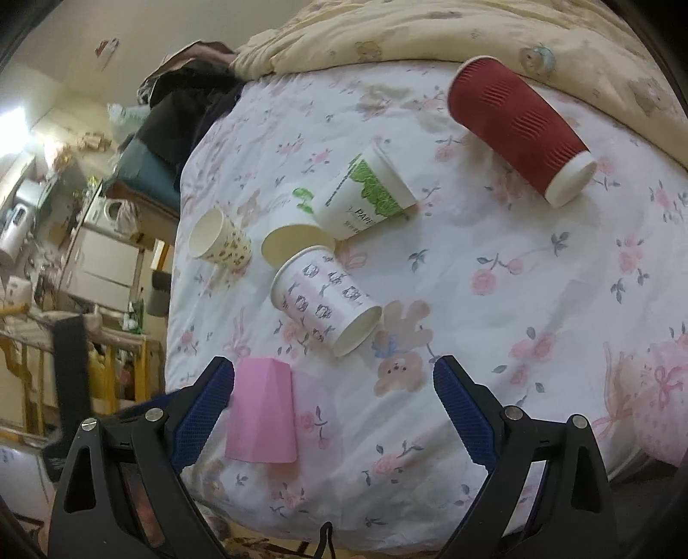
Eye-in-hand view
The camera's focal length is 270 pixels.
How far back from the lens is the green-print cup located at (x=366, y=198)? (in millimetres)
208 millimetres
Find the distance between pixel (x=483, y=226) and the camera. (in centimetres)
19.4 centimetres
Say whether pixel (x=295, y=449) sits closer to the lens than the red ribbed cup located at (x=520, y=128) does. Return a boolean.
false
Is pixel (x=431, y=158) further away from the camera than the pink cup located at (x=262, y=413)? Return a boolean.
true
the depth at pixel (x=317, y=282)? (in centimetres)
19.5 centimetres
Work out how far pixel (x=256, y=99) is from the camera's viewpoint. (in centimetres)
54.5 centimetres
